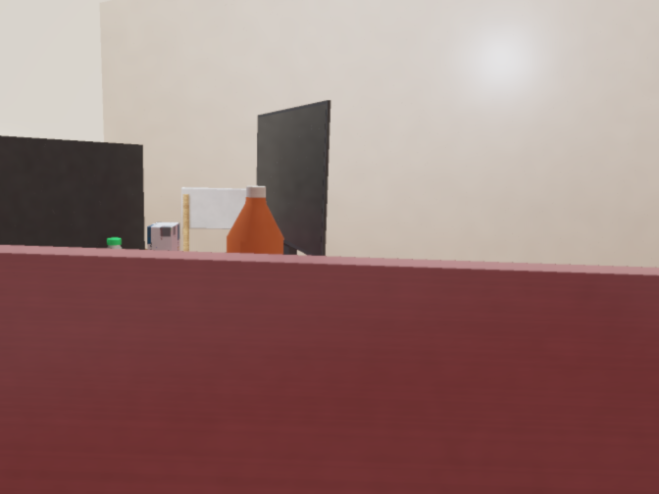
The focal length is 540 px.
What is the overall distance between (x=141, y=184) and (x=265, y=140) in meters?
0.51

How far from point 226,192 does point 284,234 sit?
1074 mm

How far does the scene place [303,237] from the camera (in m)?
1.42

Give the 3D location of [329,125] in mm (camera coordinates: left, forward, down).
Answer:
(2, 1252, -281)

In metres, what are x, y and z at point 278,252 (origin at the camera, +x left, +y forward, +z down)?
(0.079, 0.816, 0.008)

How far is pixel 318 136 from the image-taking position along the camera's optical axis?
4.266 ft

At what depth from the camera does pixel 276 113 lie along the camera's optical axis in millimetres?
1608

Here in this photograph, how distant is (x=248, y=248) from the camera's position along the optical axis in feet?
2.60

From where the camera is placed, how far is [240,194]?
2567 millimetres

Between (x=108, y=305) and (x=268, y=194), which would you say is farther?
(x=268, y=194)

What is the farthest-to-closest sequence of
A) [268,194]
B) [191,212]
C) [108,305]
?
[191,212] → [268,194] → [108,305]

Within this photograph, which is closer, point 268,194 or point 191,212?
point 268,194

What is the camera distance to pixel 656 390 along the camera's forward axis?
0.868 ft

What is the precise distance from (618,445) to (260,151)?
1608mm

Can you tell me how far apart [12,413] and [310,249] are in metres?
1.12

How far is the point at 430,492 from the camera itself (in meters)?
0.27

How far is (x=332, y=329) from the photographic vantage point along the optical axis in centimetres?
25.7
